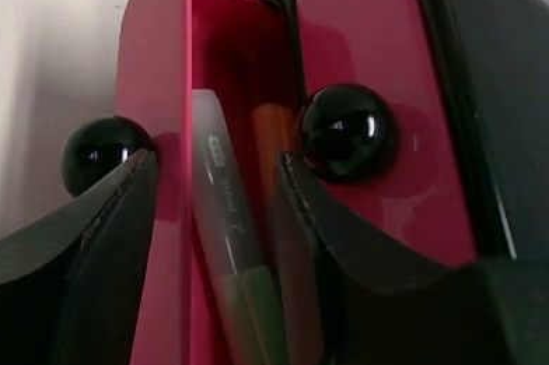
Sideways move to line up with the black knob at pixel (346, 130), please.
3.8 cm right
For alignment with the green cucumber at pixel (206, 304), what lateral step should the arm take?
not visible
